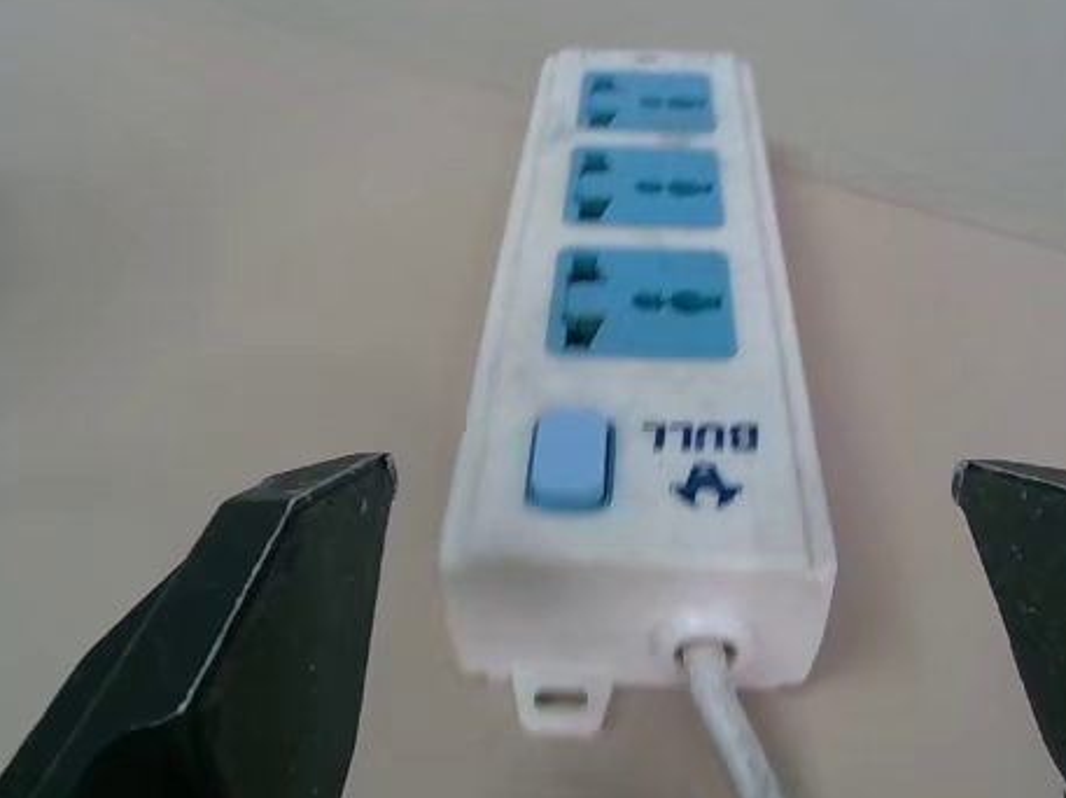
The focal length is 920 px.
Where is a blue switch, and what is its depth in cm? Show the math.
Pixel: (572, 439)
Edge pixels: (531, 458), (610, 461)
Apparent size = sqrt((610 - 531)**2 + (461 - 458)**2) = 79 px
Physical size ~ 1.3 cm
Depth = focal length * physical size / apparent size = 920 * 1.3 / 79 = 15.1 cm
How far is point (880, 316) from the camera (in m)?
0.232
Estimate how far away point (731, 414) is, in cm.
15.9
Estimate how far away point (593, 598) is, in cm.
14.2
